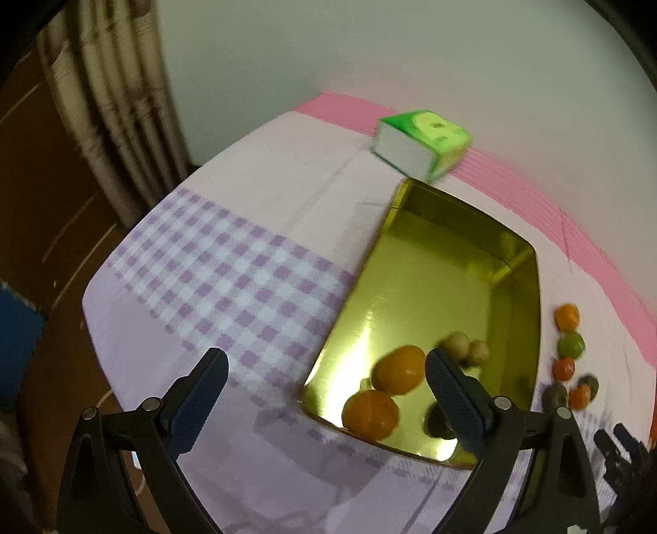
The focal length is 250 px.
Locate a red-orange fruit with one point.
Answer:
(563,368)

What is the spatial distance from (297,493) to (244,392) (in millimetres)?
93

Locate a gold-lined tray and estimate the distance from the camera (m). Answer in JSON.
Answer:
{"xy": [430, 263], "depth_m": 0.246}

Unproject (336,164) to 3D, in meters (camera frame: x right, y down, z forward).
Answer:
(0.013, -0.151, 0.311)

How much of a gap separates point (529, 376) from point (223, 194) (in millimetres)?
366

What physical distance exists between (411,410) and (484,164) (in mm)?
438

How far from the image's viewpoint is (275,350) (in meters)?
0.194

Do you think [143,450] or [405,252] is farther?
[405,252]

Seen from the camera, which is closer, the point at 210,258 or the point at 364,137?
the point at 210,258

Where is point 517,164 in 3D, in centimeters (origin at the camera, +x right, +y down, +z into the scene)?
(38.0, -22.8, 35.9)

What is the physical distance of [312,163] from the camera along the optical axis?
309 mm

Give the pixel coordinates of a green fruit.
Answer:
(571,344)

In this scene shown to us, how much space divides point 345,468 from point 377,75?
0.601 metres

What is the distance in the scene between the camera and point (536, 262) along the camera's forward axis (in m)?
0.202

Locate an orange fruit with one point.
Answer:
(567, 317)

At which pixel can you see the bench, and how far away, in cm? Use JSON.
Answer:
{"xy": [246, 172], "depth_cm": 29.4}

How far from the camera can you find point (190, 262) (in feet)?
0.743

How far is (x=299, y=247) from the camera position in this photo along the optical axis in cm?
24.2

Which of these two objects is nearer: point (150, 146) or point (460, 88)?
point (460, 88)

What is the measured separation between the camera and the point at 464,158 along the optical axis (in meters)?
0.369

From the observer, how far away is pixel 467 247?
0.261m

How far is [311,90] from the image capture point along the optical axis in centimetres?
47.1
